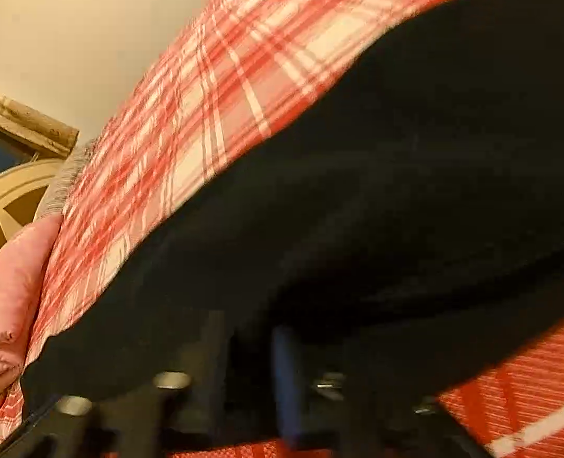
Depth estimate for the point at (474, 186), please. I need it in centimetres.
9.2

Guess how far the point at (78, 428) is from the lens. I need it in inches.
2.1

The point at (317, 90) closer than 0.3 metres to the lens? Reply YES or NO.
YES.

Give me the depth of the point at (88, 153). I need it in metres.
1.106

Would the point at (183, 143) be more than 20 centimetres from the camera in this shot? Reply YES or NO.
YES.

